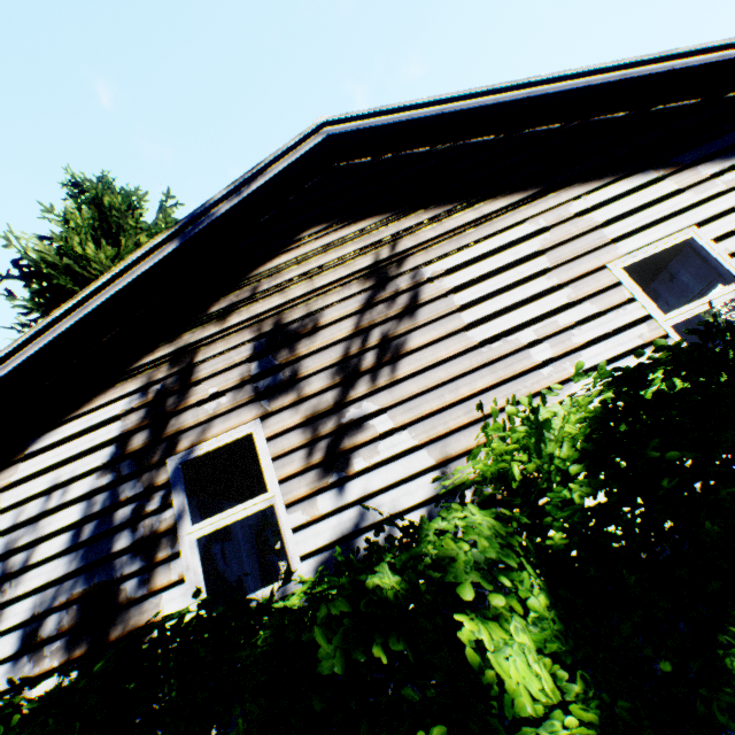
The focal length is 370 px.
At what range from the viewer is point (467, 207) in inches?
177

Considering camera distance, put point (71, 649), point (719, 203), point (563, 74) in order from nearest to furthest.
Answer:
point (71, 649), point (719, 203), point (563, 74)

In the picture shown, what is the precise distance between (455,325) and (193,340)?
302 cm

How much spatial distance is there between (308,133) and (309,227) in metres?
1.12

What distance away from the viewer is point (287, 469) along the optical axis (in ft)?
11.7

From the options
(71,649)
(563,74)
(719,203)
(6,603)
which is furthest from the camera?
(563,74)

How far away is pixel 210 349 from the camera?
4.25m

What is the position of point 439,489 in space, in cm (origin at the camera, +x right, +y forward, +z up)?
(64, 328, -109)

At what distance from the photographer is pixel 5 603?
348cm

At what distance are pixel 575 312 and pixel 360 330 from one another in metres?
2.23

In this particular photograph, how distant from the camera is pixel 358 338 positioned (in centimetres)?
401

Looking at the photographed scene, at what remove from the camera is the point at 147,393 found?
4.16 m

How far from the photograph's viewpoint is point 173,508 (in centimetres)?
359

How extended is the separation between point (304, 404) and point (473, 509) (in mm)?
2464

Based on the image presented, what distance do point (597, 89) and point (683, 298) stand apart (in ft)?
13.7

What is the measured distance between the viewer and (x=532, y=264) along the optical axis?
159 inches

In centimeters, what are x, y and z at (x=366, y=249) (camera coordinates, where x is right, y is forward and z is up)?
(-1, 447, 143)

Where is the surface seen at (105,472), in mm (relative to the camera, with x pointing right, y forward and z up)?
(-2752, 3854, -1102)

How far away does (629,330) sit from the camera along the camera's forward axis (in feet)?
11.7

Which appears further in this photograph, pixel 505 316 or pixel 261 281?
pixel 261 281

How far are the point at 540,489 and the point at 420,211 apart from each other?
3654 mm

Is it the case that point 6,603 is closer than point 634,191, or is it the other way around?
point 6,603

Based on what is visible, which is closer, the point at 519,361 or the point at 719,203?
the point at 519,361
